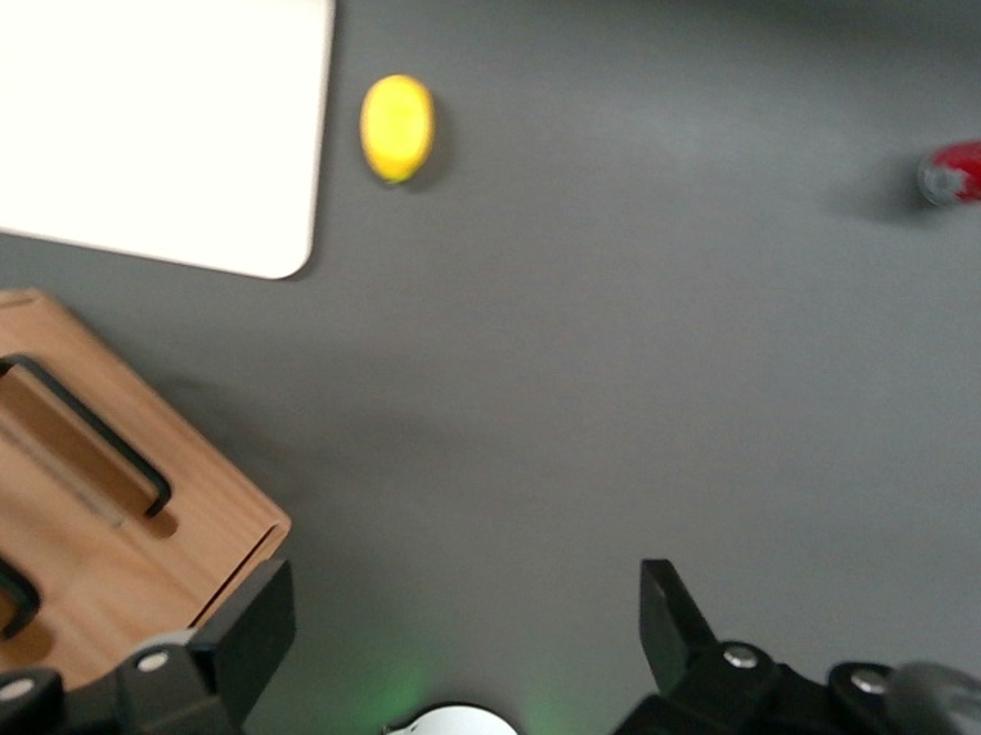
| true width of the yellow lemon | 6 centimetres. |
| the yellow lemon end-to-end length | 8 centimetres. |
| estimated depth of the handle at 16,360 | 46 centimetres. |
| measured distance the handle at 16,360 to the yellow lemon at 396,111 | 36 centimetres. |
